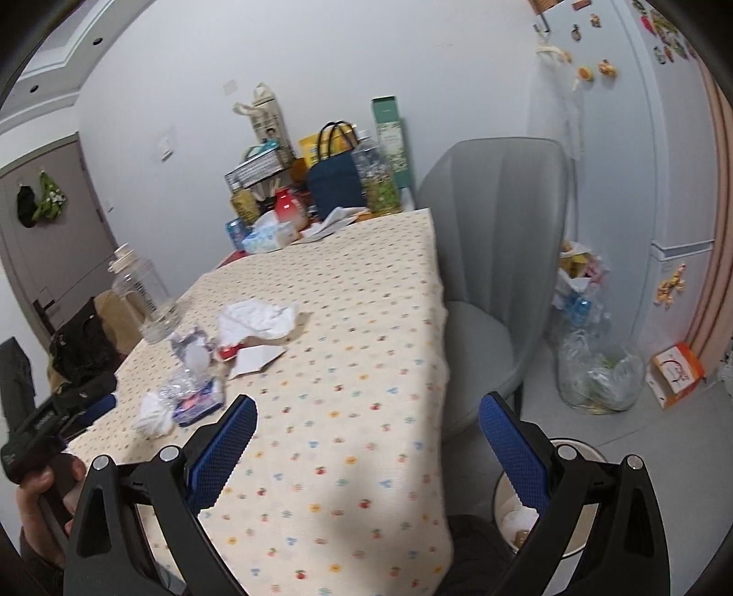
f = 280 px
distance between the surface at <234, 532> and the surface at <183, 394>: 193 millimeters
the surface at <536, 120> camera depth: 748 millimeters
distance camera to the surface at <380, 407>: 234 millimeters
